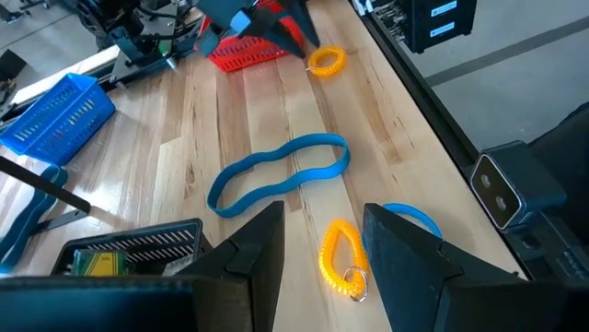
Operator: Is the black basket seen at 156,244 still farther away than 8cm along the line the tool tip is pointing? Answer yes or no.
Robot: Yes.
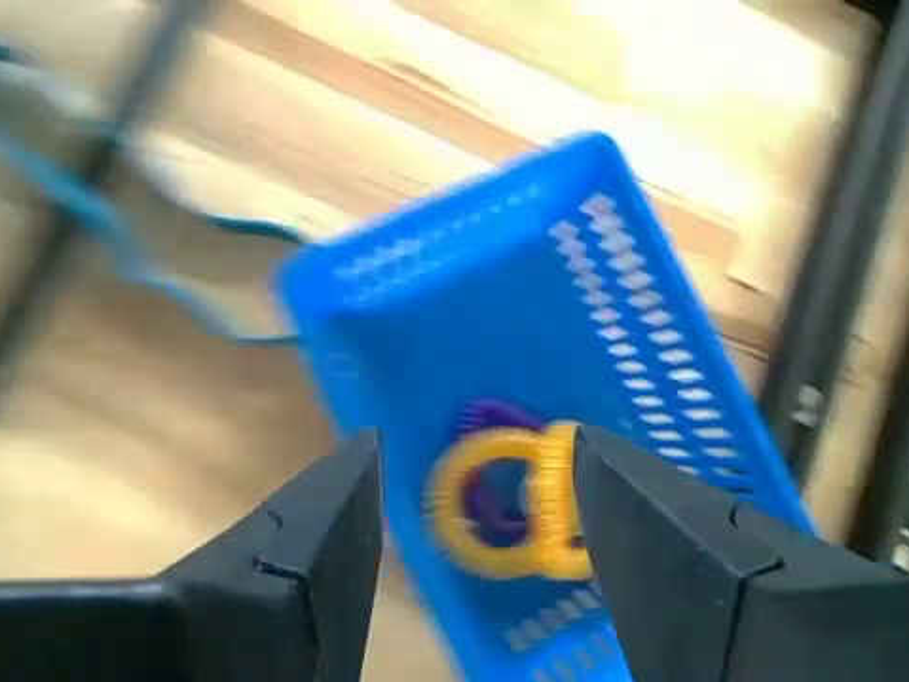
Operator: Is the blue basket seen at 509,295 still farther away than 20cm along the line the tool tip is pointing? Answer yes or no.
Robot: No.
